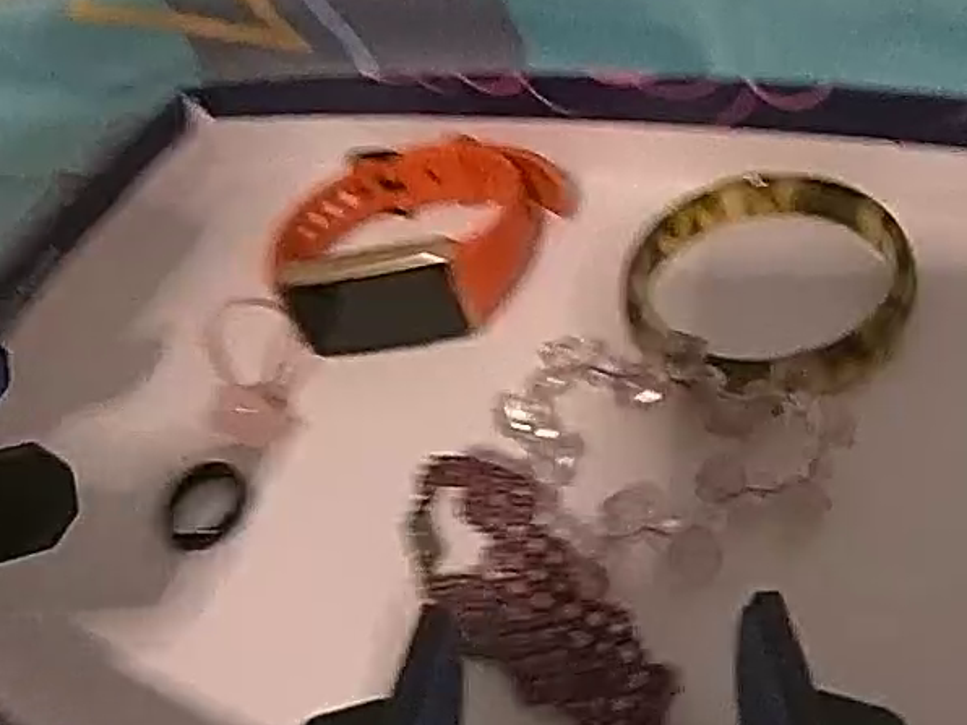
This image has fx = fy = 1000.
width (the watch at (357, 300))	6.2 centimetres
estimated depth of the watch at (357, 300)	21.1 centimetres
